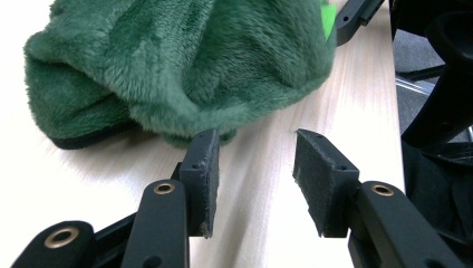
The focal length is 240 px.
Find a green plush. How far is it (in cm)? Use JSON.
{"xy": [180, 67], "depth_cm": 12.3}
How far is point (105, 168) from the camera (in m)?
0.144
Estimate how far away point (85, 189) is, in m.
0.136
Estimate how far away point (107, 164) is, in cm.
14.5
